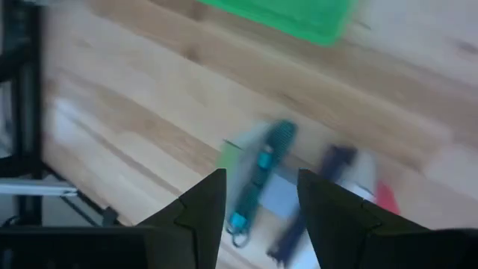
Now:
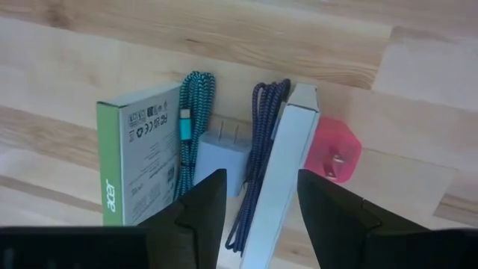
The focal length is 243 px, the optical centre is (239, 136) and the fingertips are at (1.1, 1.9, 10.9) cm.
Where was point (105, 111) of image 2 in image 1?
[229, 148]
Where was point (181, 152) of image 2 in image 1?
[257, 175]
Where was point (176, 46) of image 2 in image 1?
[274, 97]
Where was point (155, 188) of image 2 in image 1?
[232, 197]
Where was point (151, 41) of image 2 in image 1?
[256, 88]
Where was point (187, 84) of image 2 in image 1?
[275, 127]
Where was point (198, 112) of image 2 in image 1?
[278, 151]
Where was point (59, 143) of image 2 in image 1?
[161, 137]
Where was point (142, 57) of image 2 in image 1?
[246, 97]
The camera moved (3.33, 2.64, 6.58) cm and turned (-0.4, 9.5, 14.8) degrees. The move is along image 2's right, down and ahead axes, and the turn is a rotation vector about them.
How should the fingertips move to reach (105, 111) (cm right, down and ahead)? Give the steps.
In image 1: (229, 148)
Lens distortion: small
With the camera's turn undone = (229, 148) rotated by (0.4, -9.5, -14.8) degrees = (192, 154)
Disparity in x = 192 - 105 = 87 px
Pixels from centre = 192 - 239 = -47 px
Depth = (focal length * move right - pixels from centre * move ahead) / disparity = (243 * 3.33 - (-47) * 6.58) / 87 = (809.19 - (-309.26)) / 87 = 1118.45 / 87 = 12.9 cm
Right of the camera = (x - centre x) * depth / focal length = (105 - 239) * 12.9 / 243 = -7.1 cm
Down from the camera = (y - centre y) * depth / focal length = (111 - 136) * 12.9 / 243 = -1.3 cm
From the fingertips = (right, down, depth) - fingertips = (-7.1, -1.3, 12.9) - (1.1, 1.9, 10.9) = (-8.2, -3.2, 2.0) cm
If I closed now, would that point be between the fingertips? no
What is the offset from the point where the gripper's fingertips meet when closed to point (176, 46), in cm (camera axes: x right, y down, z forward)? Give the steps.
In image 1: (274, 97)
Lens distortion: small
With the camera's turn undone = (274, 97) rotated by (0.4, -9.5, -14.8) degrees = (223, 93)
Disparity in x = 223 - 176 = 47 px
Pixels from centre = 223 - 239 = -16 px
Depth = (focal length * move right - pixels from centre * move ahead) / disparity = (243 * 3.33 - (-16) * 6.58) / 47 = (809.19 - (-105.28)) / 47 = 914.47 / 47 = 19.5 cm
Right of the camera = (x - centre x) * depth / focal length = (176 - 239) * 19.5 / 243 = -5.1 cm
Down from the camera = (y - centre y) * depth / focal length = (46 - 136) * 19.5 / 243 = -7.2 cm
From the fingertips = (right, down, depth) - fingertips = (-5.1, -7.2, 19.5) - (1.1, 1.9, 10.9) = (-6.2, -9.1, 8.6) cm
If I closed now, would that point be between the fingertips? no
